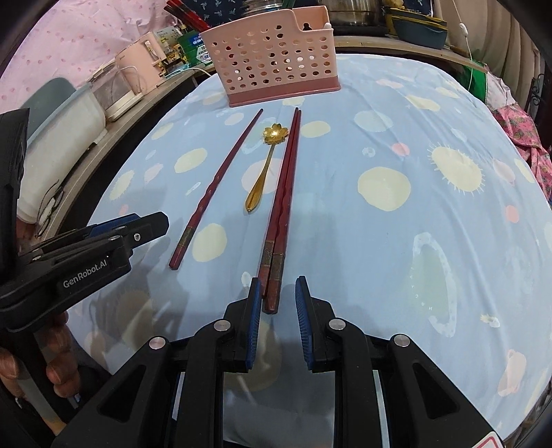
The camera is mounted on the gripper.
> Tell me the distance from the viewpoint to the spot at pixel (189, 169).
233mm or so.
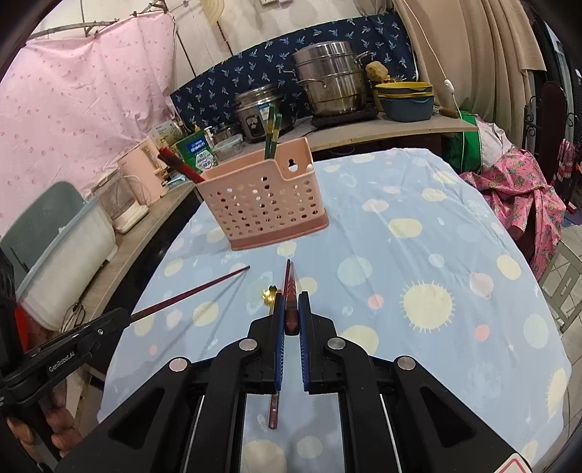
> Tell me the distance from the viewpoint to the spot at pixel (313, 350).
75mm or so.
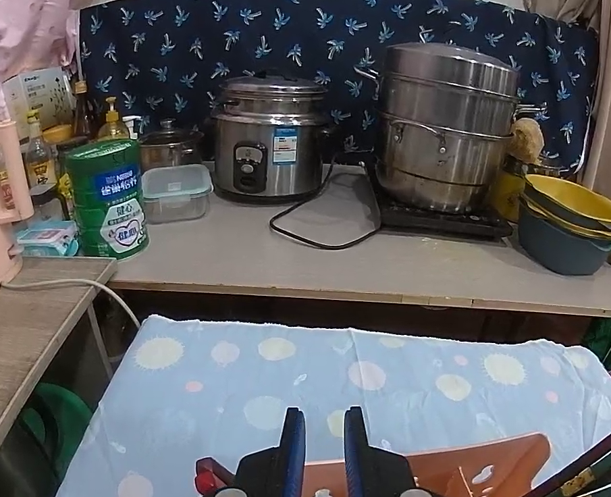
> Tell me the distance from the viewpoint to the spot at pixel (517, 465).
240mm or so.
